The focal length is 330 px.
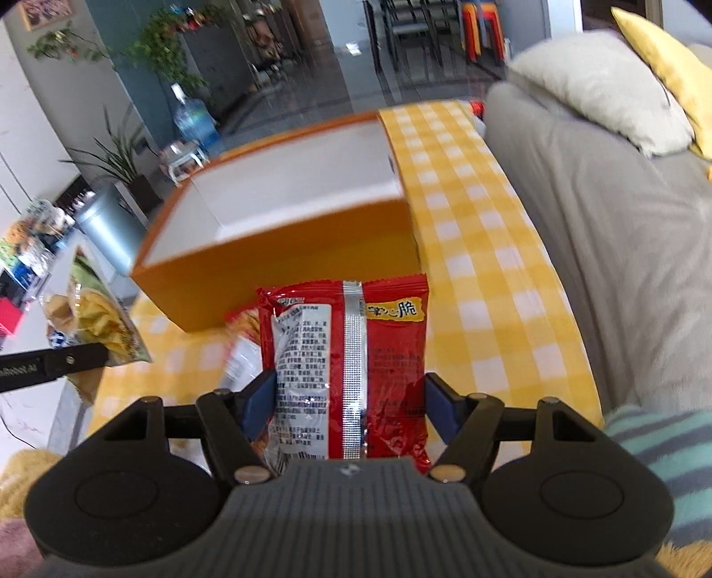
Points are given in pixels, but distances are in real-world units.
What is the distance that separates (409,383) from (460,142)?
510mm

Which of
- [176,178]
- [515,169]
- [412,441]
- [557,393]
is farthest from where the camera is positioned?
[176,178]

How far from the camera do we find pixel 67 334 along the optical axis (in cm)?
16.1

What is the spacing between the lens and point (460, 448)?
0.07 meters

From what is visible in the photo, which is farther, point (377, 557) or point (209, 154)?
point (209, 154)

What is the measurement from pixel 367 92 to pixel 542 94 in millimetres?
1822

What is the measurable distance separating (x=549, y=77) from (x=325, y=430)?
0.77m

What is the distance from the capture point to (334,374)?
0.413ft

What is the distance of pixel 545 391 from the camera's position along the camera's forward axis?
0.23 m

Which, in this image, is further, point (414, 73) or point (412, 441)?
point (414, 73)

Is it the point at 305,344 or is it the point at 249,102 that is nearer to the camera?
the point at 305,344

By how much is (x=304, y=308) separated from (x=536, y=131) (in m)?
0.69

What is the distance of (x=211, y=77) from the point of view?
2.22 metres

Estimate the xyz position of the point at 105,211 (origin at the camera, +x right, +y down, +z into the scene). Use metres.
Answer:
(-1.044, -0.375, 1.097)

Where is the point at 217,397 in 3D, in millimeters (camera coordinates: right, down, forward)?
(-41, 29, 92)

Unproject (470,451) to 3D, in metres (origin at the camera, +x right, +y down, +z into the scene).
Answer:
(0.026, 0.033, 0.065)

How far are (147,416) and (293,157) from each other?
0.42m

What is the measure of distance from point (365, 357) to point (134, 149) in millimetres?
2488

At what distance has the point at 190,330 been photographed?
0.38m

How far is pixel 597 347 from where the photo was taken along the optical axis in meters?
0.41

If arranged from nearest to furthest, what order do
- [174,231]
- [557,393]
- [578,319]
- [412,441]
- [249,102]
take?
[412,441], [557,393], [174,231], [578,319], [249,102]

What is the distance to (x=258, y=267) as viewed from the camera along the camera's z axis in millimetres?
299

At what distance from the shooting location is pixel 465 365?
0.27 meters
